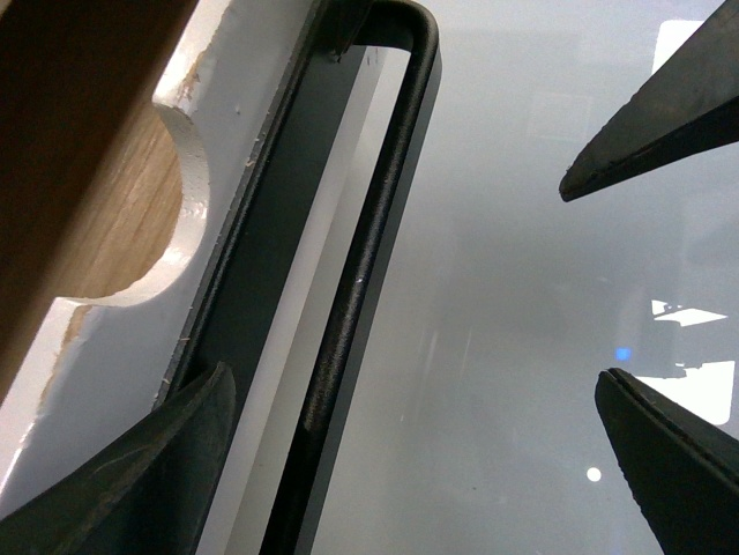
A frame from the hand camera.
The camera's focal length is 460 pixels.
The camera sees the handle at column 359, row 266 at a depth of 10.1 cm.
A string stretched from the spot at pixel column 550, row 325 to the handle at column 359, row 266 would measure 18.6 cm.
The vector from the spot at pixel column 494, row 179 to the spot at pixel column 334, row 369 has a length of 23.3 cm.
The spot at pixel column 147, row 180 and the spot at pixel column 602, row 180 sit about 16.3 cm from each other.
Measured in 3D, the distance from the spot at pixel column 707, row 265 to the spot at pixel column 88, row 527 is 28.9 cm.
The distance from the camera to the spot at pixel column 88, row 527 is 5.9 cm.
